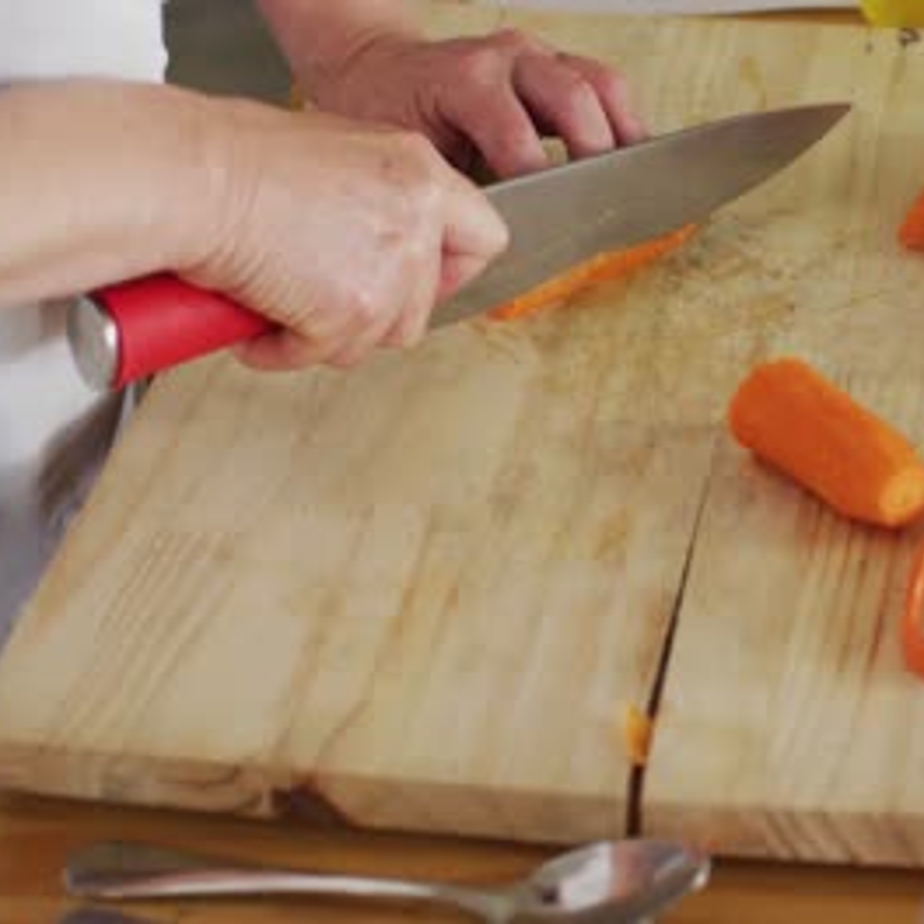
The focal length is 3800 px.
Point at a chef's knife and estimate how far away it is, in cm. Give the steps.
Location: (533, 225)
Edges: (78, 358), (841, 113)
Size in the image = sqrt((841 - 78)^2 + (358 - 113)^2) = 801 px
Physical size: about 32.8 cm
Depth = focal length * physical size / size in the image = 3800 * 32.8 / 801 = 155.6 cm
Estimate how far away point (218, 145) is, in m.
1.402
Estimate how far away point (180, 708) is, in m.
1.395
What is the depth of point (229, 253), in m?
1.411
